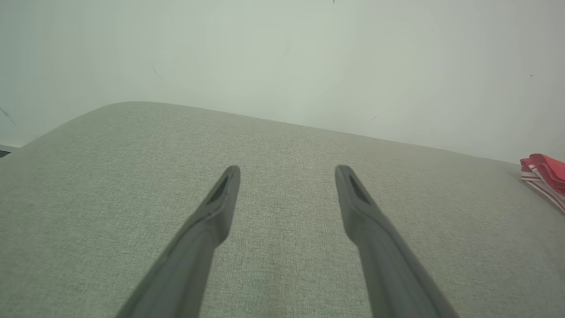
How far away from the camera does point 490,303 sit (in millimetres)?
199

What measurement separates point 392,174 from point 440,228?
0.343 feet

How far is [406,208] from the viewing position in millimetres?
285

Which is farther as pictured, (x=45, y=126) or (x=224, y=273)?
(x=45, y=126)

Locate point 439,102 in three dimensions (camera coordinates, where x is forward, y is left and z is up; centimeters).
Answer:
(62.6, -42.9, 15.4)

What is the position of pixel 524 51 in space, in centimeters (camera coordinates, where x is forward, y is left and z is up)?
(55.8, -61.6, 27.4)

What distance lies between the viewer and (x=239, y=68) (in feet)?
1.951

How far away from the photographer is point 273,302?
0.582 feet

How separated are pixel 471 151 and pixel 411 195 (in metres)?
0.562

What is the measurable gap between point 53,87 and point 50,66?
0.185 ft

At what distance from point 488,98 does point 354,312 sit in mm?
732

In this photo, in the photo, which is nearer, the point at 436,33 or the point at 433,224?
the point at 433,224

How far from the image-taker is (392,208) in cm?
27.9

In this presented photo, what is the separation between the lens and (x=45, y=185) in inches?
9.34

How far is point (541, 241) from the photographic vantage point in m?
0.274

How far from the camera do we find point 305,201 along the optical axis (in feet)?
0.877

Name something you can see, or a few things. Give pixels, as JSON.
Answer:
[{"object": "garment", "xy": [562, 187]}]

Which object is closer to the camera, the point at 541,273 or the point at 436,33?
the point at 541,273
